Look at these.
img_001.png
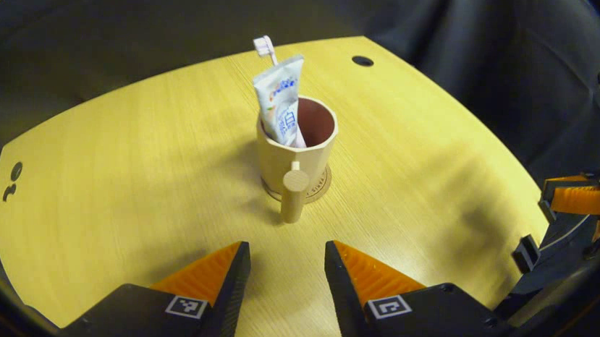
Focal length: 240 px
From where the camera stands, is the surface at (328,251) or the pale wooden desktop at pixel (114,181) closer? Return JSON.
{"result": "surface at (328,251)"}

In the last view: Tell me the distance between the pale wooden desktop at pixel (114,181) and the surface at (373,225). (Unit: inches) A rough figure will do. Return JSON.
{"result_in": 14}

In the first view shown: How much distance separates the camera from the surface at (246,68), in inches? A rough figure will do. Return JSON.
{"result_in": 16}

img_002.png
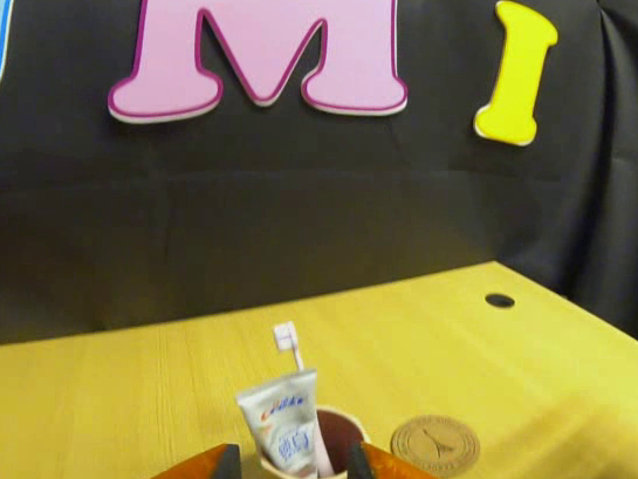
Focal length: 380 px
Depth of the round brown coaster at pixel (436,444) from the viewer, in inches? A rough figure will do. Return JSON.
{"result_in": 12}

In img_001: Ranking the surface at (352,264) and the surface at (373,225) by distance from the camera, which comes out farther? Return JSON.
{"result": "surface at (373,225)"}

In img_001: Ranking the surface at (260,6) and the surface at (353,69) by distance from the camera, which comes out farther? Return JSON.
{"result": "surface at (353,69)"}

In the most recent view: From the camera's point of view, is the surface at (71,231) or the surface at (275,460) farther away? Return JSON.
{"result": "surface at (71,231)"}

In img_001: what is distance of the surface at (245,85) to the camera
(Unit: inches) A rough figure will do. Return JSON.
{"result_in": 15}

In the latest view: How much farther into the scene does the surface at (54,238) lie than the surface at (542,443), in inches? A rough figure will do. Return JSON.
{"result_in": 3}

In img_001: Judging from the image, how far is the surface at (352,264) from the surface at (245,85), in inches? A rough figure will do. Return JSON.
{"result_in": 15}

